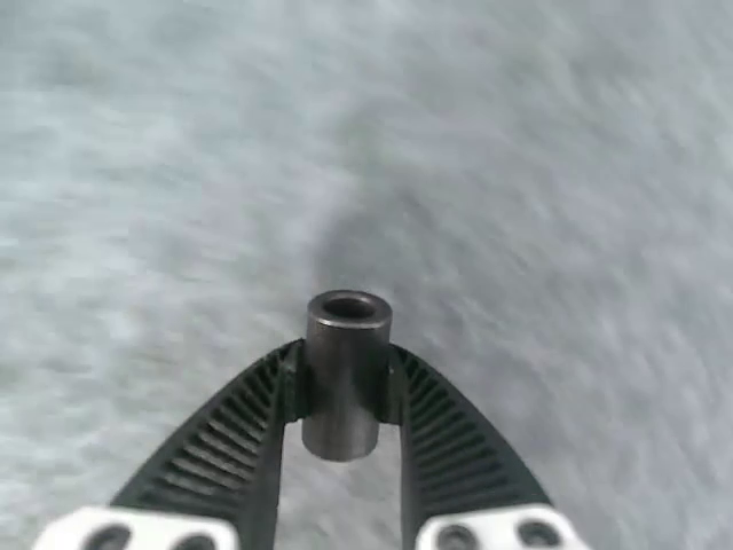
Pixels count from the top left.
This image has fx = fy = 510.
In terms of depth, which comes first from the camera: pixel column 598, row 427 or the dark sleeve at pixel column 347, row 372?
=> dark sleeve at pixel column 347, row 372
Which object lies further away from the lens, pixel column 115, row 518 or pixel column 142, row 108?
=> pixel column 142, row 108
Report the point-to-point distance between the dark sleeve at pixel column 347, row 372 and pixel column 127, row 128. (Unit: metres) Just the number.
=> 0.08
Compute the depth of pixel column 127, row 128 in camera coordinates. (Unit: metres) Just the number.
=> 0.13
please estimate depth for pixel column 486, row 298
(Unit: metres) Just the number.
=> 0.14
How far back from the lens is pixel column 326, row 234? (Unit: metres) Just the number.
=> 0.14
Tell me the distance from the camera to pixel column 416, row 350. (Unit: metres) Just the number.
=> 0.14
Determine the distance from pixel column 115, row 518 to pixel column 142, row 108. (Unit: metres) Just the number.
=> 0.10
